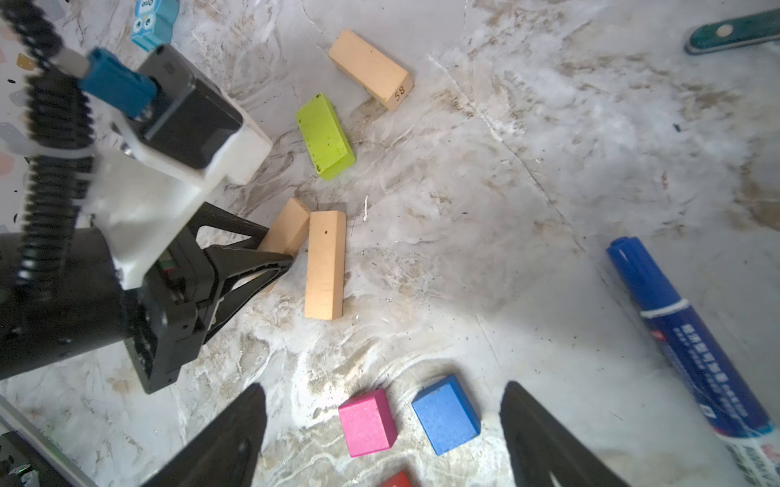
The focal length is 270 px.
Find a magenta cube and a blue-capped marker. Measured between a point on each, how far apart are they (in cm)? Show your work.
Magenta cube: pixel (367, 421), depth ~ 17.6 cm
Blue-capped marker: pixel (692, 337), depth ~ 12.3 cm
Difference across the image ~ 16.4 cm
Depth difference = 17.6 - 12.3 = 5.3 cm
Distance = sqrt(difference across the image**2 + depth difference**2) = sqrt(16.4**2 + 5.3**2) = 17.2 cm
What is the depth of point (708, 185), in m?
0.141
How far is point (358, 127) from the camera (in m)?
0.223
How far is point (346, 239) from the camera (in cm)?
21.4
